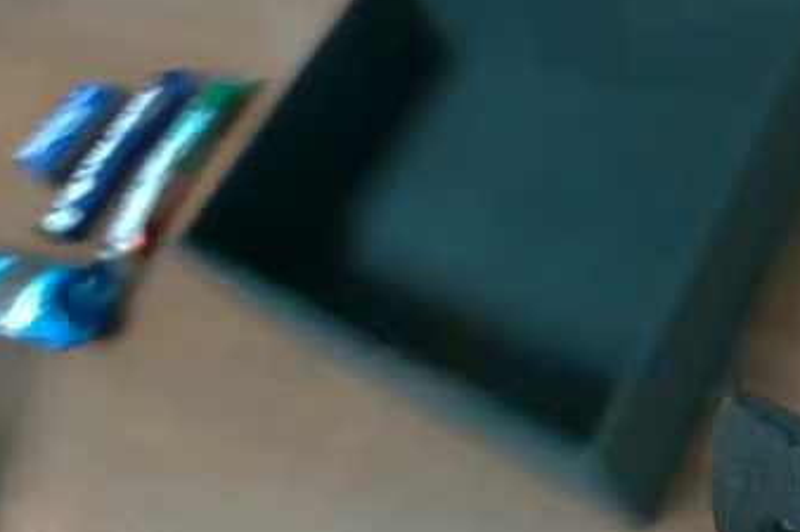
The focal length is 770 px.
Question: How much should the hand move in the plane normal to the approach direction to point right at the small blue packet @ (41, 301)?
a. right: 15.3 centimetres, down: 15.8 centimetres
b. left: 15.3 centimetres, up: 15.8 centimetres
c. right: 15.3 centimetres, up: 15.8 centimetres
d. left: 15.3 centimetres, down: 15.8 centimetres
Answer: d

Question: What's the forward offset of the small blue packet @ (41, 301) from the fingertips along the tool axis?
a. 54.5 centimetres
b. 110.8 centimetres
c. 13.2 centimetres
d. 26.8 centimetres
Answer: d

